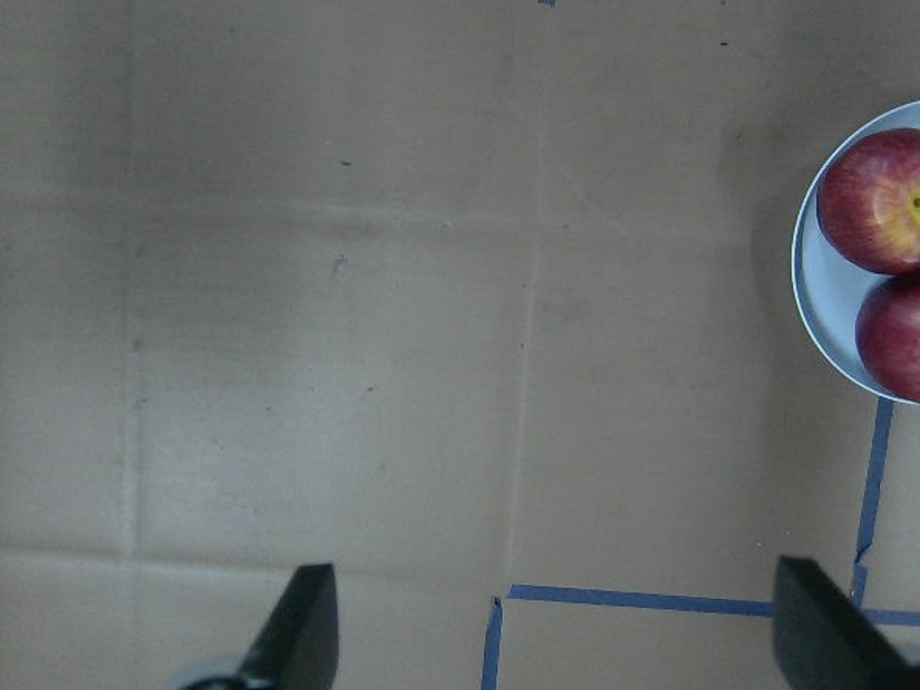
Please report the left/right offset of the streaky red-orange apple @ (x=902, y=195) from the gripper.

Approximately 194 mm to the right.

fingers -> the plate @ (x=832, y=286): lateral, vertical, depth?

The fingertips need to go 189 mm to the right, 50 mm up and 284 mm forward.

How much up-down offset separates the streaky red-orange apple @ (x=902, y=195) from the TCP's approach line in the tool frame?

Nudge it 100 mm up.

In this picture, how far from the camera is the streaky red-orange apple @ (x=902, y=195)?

Around 368 mm.

